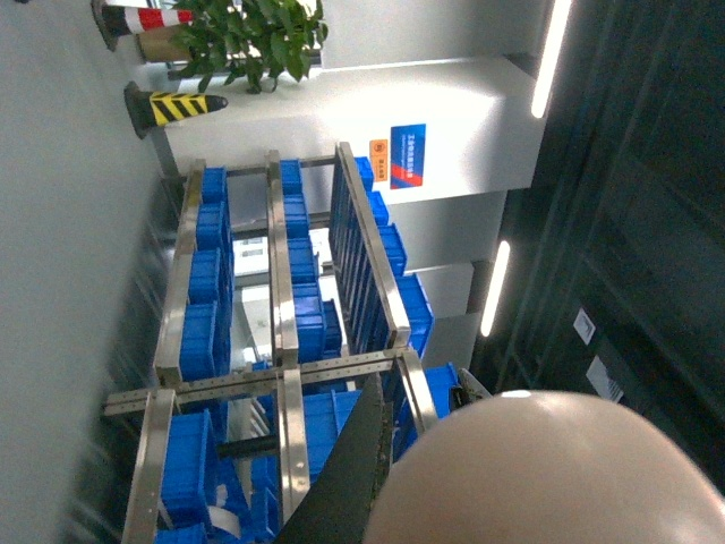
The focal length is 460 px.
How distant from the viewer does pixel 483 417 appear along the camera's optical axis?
0.078 metres

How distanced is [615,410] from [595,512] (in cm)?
2.5

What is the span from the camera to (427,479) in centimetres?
7.2

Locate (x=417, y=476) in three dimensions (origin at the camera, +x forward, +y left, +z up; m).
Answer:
(0.074, -0.007, -0.031)

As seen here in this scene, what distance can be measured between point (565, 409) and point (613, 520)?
0.060 ft

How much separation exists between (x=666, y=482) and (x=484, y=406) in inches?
1.12

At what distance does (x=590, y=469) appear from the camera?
0.217 ft

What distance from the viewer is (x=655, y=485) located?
0.208 ft

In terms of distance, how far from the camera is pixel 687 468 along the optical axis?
69 millimetres

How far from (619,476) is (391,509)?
34 mm

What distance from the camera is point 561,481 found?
6.6cm

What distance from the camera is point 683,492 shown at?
0.207 ft

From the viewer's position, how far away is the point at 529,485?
0.066 metres

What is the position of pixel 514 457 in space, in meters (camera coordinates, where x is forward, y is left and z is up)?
(0.070, -0.022, -0.027)

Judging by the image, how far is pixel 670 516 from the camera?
2.40 inches

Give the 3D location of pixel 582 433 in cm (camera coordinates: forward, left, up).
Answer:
(7.1, -3.3, -2.4)
